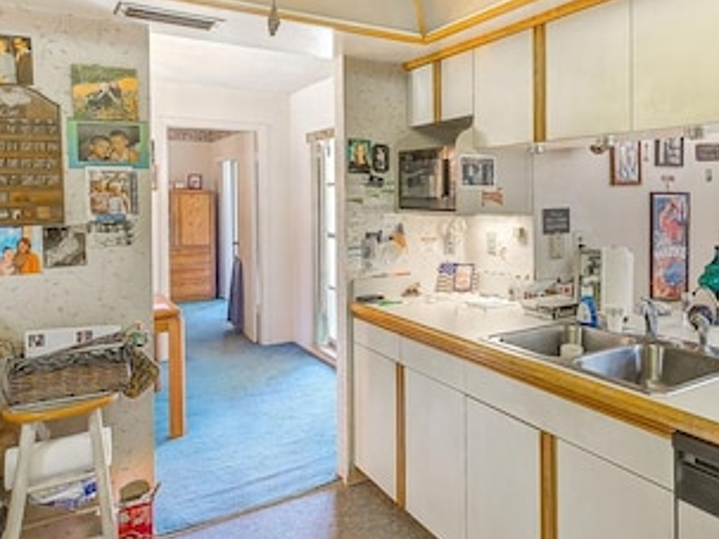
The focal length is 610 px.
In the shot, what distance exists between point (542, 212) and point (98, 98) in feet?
6.76

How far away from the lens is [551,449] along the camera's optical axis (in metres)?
1.91

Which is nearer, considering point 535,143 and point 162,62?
point 535,143

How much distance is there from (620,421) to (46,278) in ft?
7.72

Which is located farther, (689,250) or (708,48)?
(689,250)

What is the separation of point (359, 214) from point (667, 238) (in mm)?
1965

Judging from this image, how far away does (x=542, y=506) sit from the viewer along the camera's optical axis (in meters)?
1.97

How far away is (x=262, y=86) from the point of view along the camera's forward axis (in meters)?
5.62

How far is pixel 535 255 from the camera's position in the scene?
2.92 m

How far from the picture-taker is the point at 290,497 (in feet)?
10.9

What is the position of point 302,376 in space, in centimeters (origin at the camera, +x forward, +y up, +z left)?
(532, -84, 38)

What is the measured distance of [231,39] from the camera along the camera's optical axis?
10.2ft

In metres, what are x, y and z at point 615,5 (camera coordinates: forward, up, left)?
(1.96, 0.95, -0.92)

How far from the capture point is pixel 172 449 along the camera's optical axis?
4.10 m

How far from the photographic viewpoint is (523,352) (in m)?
2.10

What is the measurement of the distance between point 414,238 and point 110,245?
144cm

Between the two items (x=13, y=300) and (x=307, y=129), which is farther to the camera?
(x=307, y=129)

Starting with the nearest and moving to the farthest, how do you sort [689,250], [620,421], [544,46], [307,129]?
[620,421] → [544,46] → [689,250] → [307,129]

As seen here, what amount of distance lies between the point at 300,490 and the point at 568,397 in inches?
76.6

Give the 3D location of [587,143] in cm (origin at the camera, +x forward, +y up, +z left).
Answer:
(239, 53, -97)

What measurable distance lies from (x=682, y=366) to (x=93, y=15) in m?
2.77

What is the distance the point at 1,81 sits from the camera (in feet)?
8.95

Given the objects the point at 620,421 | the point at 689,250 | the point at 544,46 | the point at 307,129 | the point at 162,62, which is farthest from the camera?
the point at 307,129
